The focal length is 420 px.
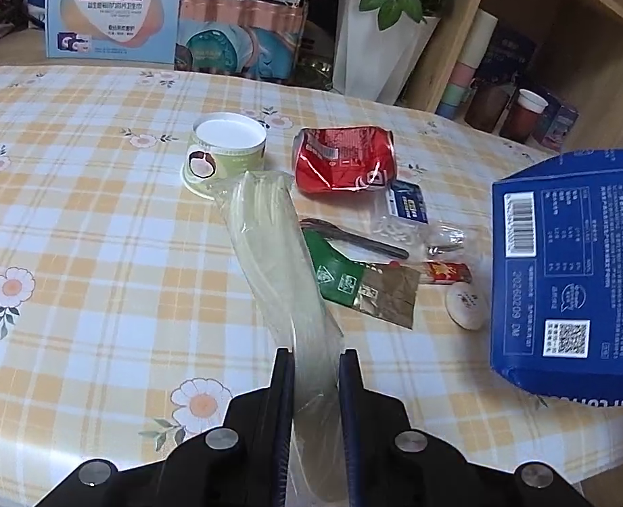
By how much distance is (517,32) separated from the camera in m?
0.821

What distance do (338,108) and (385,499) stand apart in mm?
589

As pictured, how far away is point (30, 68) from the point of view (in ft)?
1.660

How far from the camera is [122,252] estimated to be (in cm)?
30.8

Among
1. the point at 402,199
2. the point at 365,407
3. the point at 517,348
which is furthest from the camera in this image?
the point at 402,199

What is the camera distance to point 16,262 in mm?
270

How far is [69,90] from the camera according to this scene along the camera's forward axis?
0.473 metres

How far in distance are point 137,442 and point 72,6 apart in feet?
2.364

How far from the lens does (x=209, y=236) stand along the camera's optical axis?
344 mm

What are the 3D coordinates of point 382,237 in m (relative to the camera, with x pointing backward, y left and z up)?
(-0.398, -0.068, 0.016)

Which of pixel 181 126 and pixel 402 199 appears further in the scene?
pixel 181 126

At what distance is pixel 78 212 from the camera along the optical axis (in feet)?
1.062

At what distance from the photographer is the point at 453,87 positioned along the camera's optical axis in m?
0.683

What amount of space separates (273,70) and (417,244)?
1.290ft

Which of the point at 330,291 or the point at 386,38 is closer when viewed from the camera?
the point at 330,291

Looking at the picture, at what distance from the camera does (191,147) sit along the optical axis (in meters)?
0.364

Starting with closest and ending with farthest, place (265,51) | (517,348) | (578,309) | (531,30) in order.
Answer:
(578,309) → (517,348) → (265,51) → (531,30)

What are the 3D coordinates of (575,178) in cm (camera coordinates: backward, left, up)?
(-20.1, -15.1, 4.3)

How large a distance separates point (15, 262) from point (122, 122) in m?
0.235

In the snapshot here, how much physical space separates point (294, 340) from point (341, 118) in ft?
1.616

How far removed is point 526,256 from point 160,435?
0.238m

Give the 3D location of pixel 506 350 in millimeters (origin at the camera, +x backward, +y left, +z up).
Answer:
(-218, -113, -56)

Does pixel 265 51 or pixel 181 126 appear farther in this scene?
pixel 265 51
